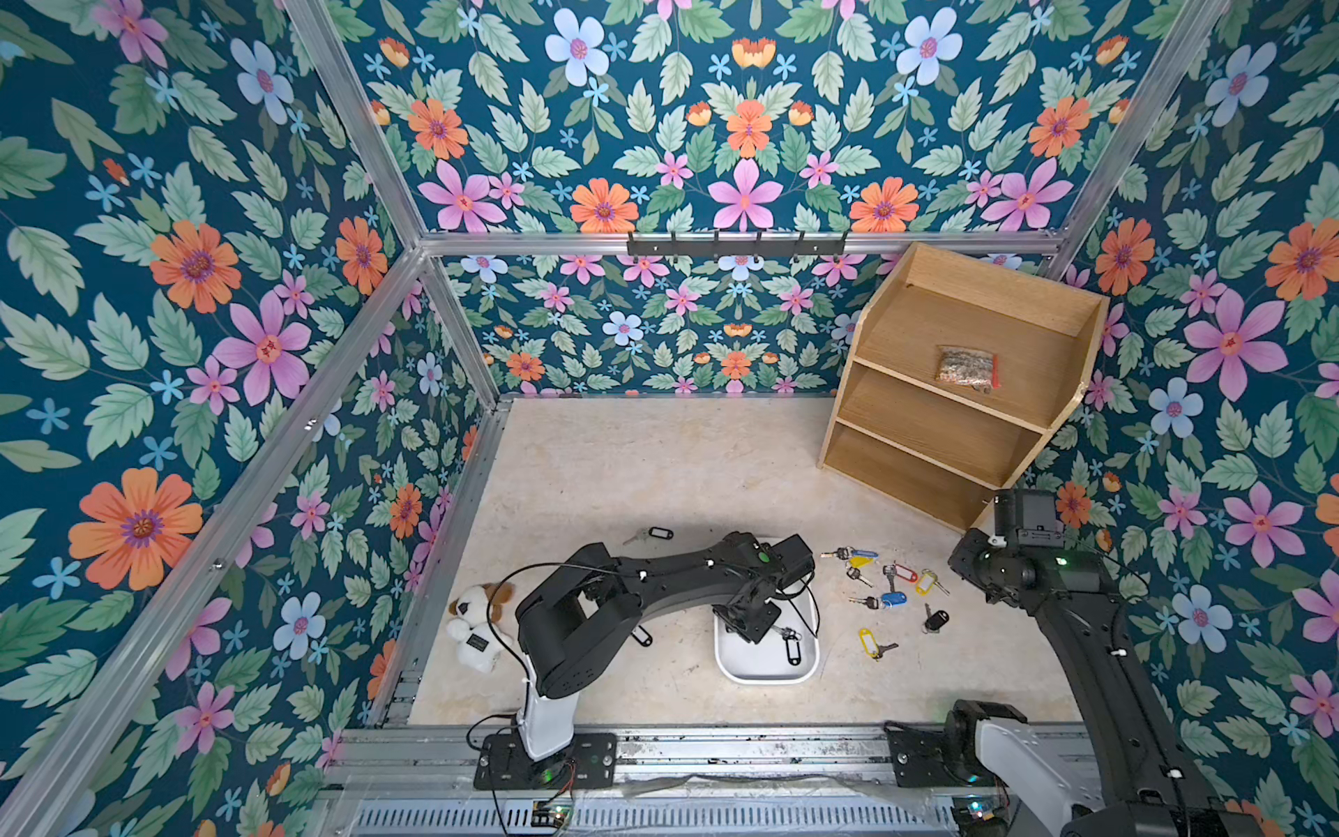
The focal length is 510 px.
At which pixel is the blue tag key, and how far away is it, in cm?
(897, 598), 91.2 cm
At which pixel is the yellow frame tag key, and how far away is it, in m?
(875, 650), 0.851 m
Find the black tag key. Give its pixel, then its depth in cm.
(659, 533), 99.4 cm
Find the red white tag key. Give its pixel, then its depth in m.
(893, 570), 0.944 m
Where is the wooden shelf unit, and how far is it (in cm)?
(961, 365), 79.9 cm
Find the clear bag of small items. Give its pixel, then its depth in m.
(980, 370), 0.787 m
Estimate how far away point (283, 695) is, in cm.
68.1
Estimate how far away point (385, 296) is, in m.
0.841
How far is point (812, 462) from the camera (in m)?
1.101
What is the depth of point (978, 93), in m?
0.776
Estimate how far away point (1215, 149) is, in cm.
68.9
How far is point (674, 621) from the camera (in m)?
0.891
